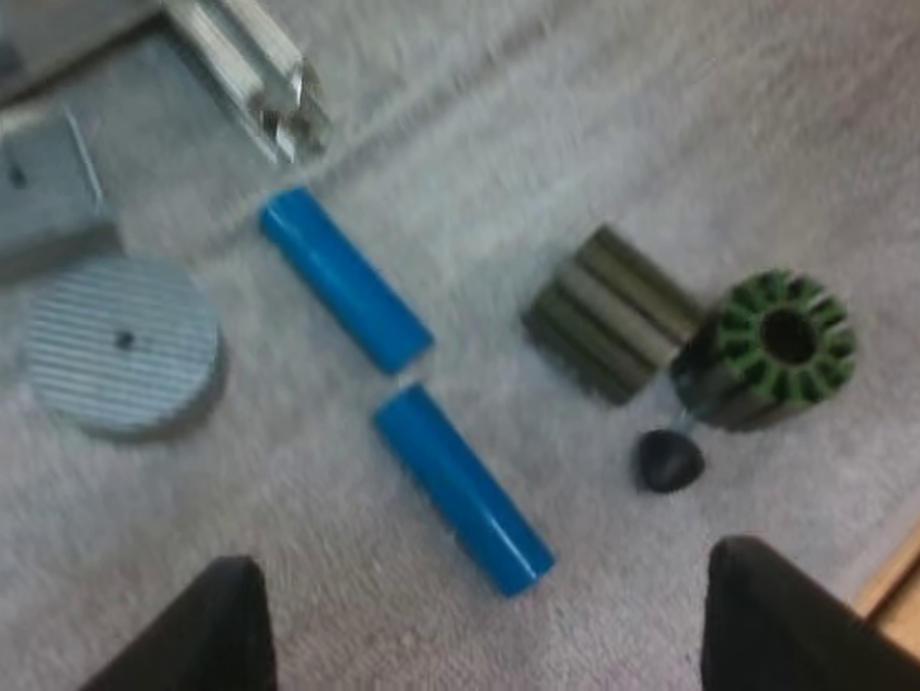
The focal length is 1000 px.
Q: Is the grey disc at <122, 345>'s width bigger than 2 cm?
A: yes
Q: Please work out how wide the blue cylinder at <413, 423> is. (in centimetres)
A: roughly 1.7 cm
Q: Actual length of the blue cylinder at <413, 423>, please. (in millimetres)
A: roughly 64 mm
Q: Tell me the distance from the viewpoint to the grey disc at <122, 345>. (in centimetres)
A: roughly 26.6 cm
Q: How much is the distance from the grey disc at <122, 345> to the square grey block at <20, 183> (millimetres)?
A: roughly 55 mm
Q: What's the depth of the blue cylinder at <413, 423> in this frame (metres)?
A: roughly 0.283 m
